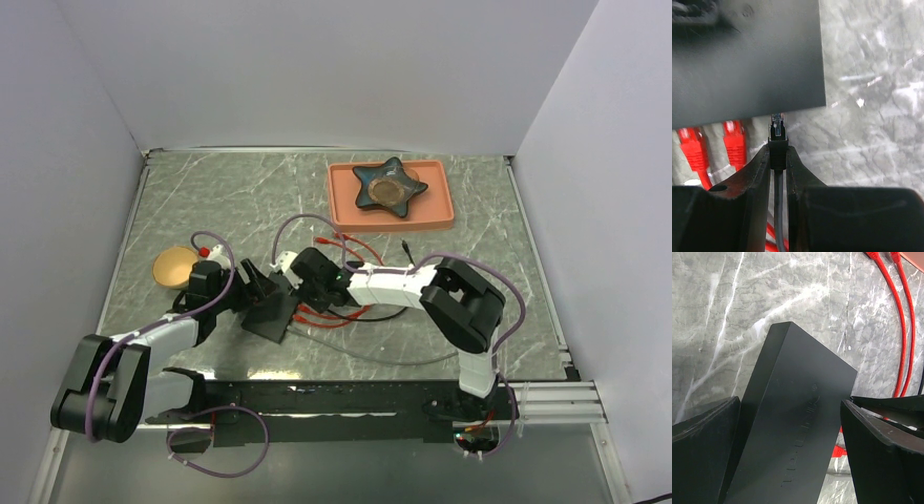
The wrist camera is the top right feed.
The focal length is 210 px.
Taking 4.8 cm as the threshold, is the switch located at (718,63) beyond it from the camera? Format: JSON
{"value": true}
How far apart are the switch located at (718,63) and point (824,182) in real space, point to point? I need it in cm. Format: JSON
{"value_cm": 11.6}
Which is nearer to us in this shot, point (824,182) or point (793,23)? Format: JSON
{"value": "point (793,23)"}
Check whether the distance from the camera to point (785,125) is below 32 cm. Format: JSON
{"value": true}
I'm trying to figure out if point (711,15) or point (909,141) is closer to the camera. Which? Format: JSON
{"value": "point (711,15)"}
